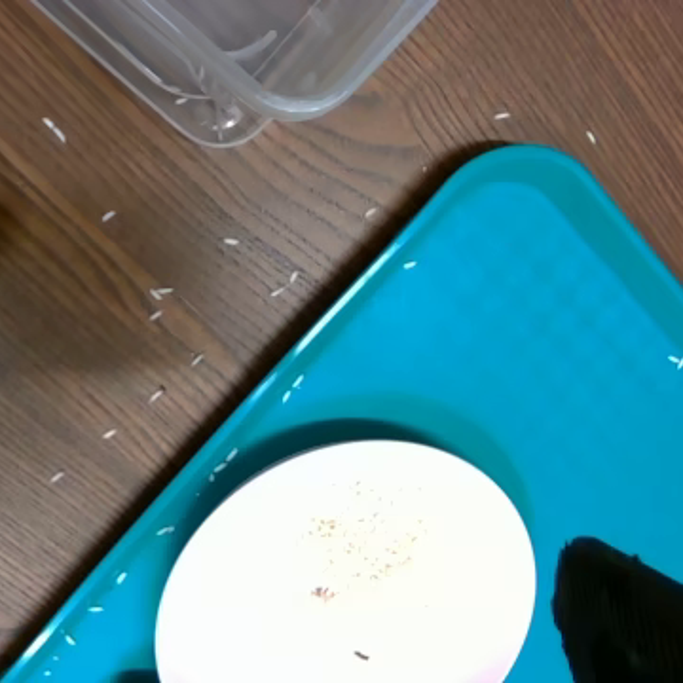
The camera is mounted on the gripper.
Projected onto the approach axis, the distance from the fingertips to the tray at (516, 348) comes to 19.4 centimeters.
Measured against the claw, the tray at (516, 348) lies right.
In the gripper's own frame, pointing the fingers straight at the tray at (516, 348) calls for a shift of 12.2 centimeters to the right and 6.0 centimeters down.
